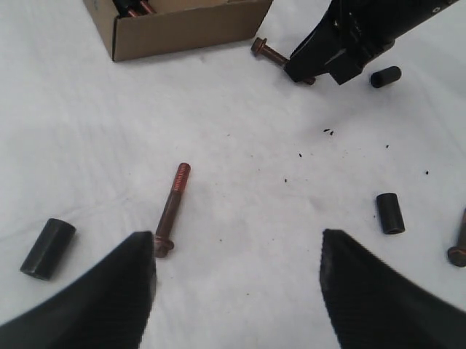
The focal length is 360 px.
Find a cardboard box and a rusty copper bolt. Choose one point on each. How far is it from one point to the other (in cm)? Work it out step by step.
Cardboard box: at (183, 25), depth ≈ 30.5 cm
Rusty copper bolt: at (164, 245), depth ≈ 24.0 cm
Gap in the image plane ≈ 17.1 cm
Depth gap = 30.5 - 24.0 = 6.5 cm
Straight-line distance = sqrt(gap in the image plane^2 + depth gap^2) = sqrt(17.1^2 + 6.5^2) = 18.3 cm
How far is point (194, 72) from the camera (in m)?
0.332
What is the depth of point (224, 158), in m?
0.302
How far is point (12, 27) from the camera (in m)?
0.290
